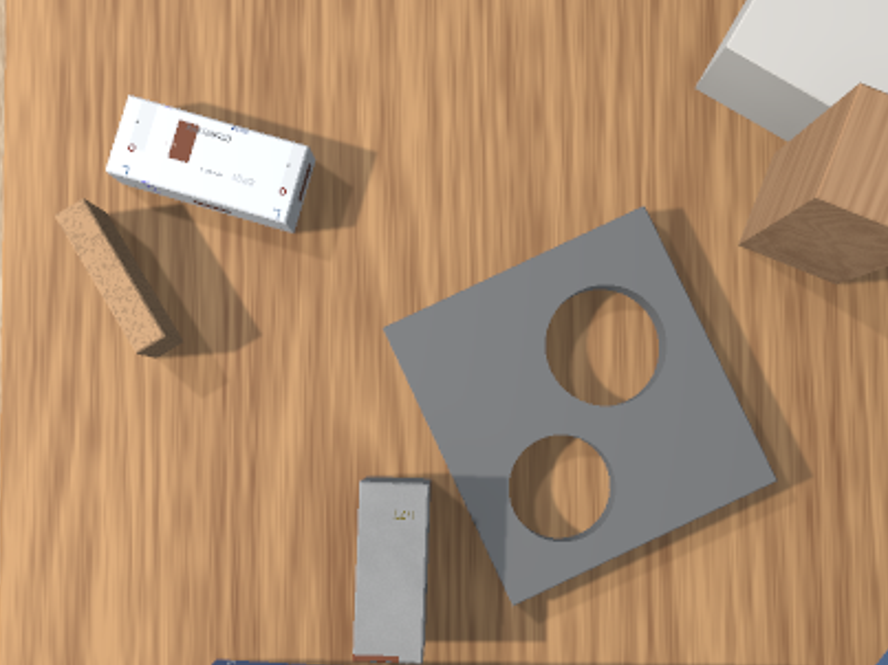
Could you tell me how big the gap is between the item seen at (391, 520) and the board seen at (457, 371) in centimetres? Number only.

0.9

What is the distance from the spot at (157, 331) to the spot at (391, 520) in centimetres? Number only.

12.3

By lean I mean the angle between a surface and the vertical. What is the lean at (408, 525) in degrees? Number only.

90

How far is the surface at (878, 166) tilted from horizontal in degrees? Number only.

0

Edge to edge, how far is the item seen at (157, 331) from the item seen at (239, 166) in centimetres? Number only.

1.4

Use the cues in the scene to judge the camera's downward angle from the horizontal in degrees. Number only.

86

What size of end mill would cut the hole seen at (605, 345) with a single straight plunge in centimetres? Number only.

5.1

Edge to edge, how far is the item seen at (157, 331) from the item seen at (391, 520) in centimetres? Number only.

10.0

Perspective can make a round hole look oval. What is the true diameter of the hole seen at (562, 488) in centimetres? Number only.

4.5

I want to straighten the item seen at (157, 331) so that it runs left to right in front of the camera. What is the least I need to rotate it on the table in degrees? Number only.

59

